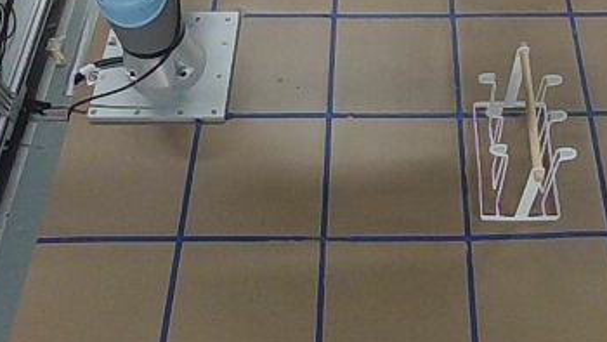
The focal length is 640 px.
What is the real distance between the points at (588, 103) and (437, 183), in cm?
32.9
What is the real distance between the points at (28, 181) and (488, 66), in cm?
156.3
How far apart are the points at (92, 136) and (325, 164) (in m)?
0.427
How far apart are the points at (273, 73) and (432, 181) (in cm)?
37.7
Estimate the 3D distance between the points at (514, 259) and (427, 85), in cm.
37.0
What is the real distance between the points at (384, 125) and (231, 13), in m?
0.406
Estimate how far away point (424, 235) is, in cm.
106.3
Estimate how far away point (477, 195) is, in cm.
109.4
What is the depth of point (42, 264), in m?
1.043
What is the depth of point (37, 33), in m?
2.136
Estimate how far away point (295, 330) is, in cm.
99.0
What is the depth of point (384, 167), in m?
1.129
